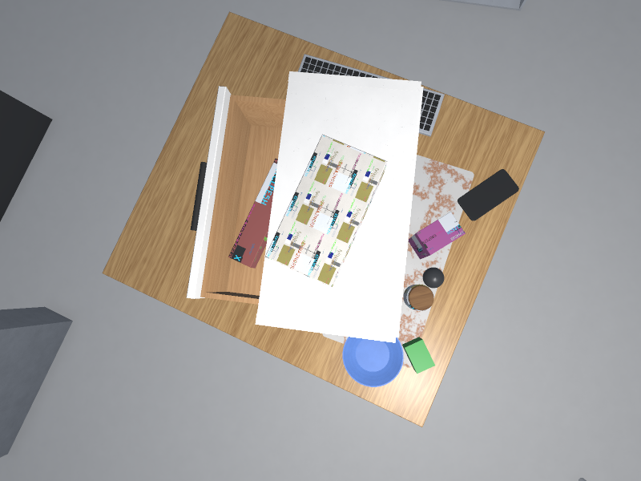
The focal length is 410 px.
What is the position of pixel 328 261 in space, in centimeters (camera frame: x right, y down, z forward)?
(0.9, 2.6, 51.1)

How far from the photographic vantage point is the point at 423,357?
1.074 metres

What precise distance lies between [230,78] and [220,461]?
163.3 centimetres

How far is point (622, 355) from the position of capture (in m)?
1.806

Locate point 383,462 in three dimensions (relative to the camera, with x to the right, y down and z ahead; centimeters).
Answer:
(27.9, 98.1, 183.2)

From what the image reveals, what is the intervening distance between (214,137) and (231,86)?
2.369 ft

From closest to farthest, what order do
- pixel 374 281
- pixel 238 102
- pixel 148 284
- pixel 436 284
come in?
1. pixel 374 281
2. pixel 238 102
3. pixel 436 284
4. pixel 148 284

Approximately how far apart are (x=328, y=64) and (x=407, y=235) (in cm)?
84.8

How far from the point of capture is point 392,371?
1.117 metres

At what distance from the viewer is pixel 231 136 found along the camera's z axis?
656 millimetres

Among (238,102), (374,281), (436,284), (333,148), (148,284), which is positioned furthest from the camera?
(148,284)

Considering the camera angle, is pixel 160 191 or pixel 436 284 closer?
pixel 436 284

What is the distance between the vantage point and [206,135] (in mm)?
1253

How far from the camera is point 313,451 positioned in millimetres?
1859

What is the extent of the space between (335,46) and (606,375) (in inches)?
77.54

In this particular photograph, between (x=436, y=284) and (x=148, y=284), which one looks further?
(x=148, y=284)

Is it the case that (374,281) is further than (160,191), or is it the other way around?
(160,191)

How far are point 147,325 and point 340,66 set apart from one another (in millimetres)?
1486

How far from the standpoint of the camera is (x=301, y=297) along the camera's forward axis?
570mm

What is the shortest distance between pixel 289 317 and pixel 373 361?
640mm

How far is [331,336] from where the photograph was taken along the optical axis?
1156 mm

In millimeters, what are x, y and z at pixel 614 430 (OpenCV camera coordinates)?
(1261, 817, 1776)

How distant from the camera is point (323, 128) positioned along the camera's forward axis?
0.594 metres
